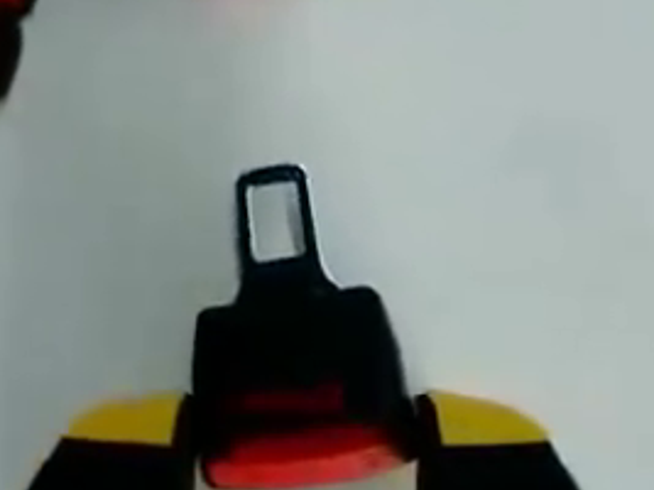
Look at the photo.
Need depth of the spot at pixel (611, 280) from the camera. No need to be exact. Estimated at 6 inches.
Does the spot at pixel (82, 69) or the spot at pixel (157, 216) sit farther from the camera? The spot at pixel (82, 69) is farther.
what depth is the spot at pixel (302, 82) at
No need to be exact. Depth: 7 inches.
Tell me how far it is between the spot at pixel (82, 69) and the spot at pixel (611, 280). No need to be exact. Close to 8 inches.
Say how far the spot at pixel (400, 121) is from the spot at pixel (1, 236). No need to be exact. Just about 6 inches.
Is the gap between the camera and the spot at pixel (52, 55) smaller than 3 inches? Answer yes or no. No.
Give the depth of the spot at pixel (1, 236) relative to the camera. No need to be exact. Maybe 6 inches.
